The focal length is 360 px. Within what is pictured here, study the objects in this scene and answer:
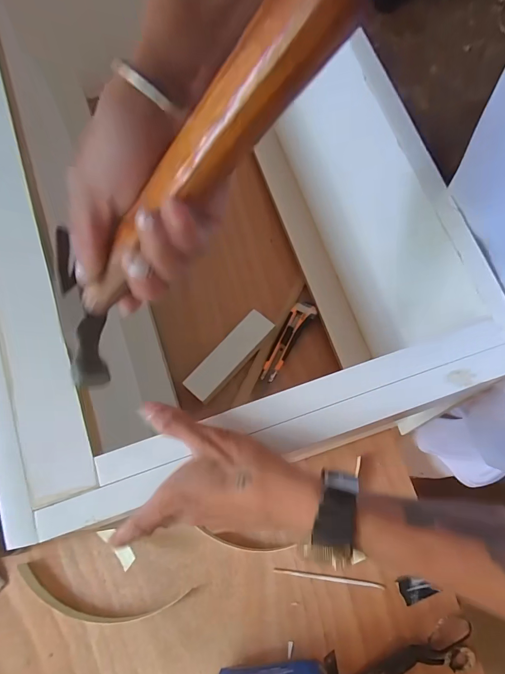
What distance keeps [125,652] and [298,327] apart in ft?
1.831

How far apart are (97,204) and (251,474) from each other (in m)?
0.169

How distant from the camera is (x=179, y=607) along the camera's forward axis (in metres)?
0.442

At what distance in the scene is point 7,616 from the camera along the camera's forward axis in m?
0.474

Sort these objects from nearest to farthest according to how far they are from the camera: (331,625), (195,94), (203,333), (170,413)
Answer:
(195,94), (170,413), (331,625), (203,333)

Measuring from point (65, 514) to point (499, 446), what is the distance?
375 mm

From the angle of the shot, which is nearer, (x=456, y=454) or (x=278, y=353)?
(x=456, y=454)

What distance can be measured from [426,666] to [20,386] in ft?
1.933

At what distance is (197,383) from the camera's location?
58.1cm

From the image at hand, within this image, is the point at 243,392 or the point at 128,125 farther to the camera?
the point at 243,392

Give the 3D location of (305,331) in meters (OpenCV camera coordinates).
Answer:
(0.096, 0.008, 0.612)

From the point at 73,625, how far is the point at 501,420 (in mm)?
627

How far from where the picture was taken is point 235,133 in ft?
0.581

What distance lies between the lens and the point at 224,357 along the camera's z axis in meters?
0.599

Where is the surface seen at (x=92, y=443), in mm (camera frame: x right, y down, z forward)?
(-117, 87, 268)

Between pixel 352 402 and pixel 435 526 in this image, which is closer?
pixel 435 526

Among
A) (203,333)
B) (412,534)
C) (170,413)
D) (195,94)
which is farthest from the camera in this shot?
(203,333)

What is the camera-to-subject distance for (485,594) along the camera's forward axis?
15.8 centimetres

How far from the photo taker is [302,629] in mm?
419

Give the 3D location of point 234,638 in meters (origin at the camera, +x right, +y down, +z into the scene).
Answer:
(-0.026, 0.436, 0.423)

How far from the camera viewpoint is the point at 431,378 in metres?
0.255

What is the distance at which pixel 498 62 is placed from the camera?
172.6cm

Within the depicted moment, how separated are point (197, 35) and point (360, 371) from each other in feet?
0.658
